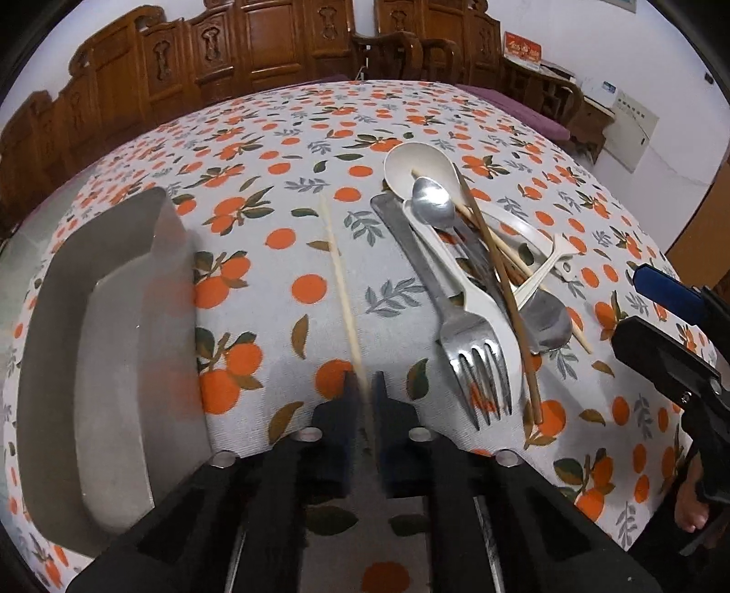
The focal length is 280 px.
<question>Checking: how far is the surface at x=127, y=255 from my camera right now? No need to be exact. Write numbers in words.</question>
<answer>one hundred sixty-two millimetres</answer>
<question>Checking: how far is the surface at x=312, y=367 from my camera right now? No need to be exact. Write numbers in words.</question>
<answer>one hundred thirty-five millimetres</answer>
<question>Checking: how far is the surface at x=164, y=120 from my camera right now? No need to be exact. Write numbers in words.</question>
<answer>seven hundred thirty-three millimetres</answer>
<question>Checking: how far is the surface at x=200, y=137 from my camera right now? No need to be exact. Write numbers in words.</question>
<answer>three hundred three millimetres</answer>
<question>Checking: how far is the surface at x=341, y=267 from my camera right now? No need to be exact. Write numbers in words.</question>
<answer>one hundred seventy millimetres</answer>
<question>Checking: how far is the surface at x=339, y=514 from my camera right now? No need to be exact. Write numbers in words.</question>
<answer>ninety-eight millimetres</answer>
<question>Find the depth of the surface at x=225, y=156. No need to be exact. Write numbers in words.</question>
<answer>two hundred fifty-eight millimetres</answer>
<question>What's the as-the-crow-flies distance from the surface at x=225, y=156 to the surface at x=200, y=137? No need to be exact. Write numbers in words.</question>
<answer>one hundred twenty-three millimetres</answer>
